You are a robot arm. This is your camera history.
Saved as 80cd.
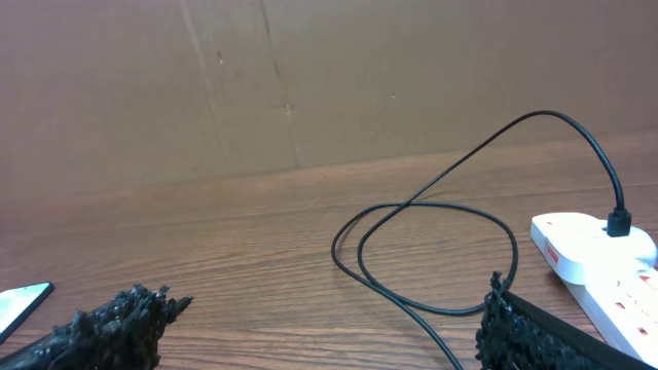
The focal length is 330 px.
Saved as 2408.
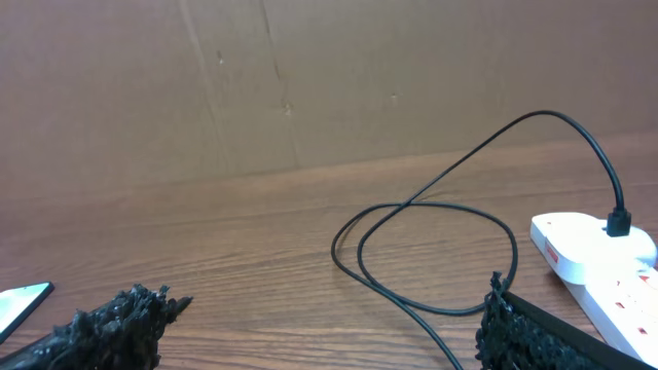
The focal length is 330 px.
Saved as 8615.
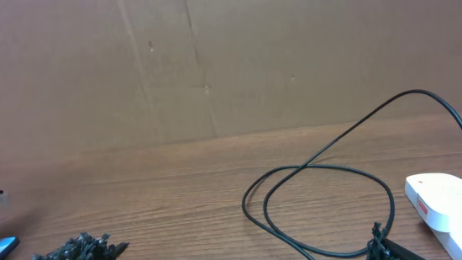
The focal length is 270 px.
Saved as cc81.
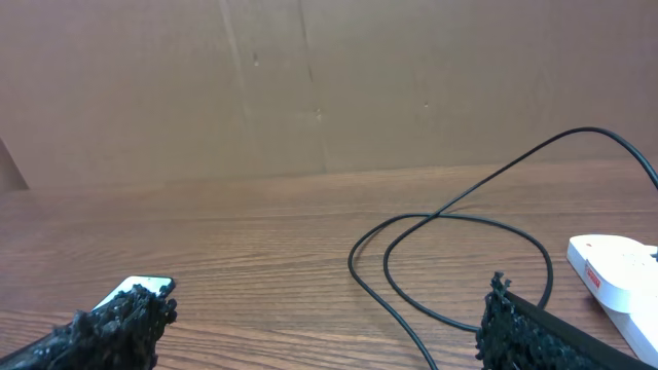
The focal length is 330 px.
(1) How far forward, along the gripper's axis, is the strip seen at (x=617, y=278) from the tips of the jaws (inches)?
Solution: about 5.2 in
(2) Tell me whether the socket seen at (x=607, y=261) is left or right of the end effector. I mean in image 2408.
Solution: right
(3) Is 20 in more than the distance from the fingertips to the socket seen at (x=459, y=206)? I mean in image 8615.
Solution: yes
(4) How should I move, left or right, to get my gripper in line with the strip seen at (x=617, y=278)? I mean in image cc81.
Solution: right
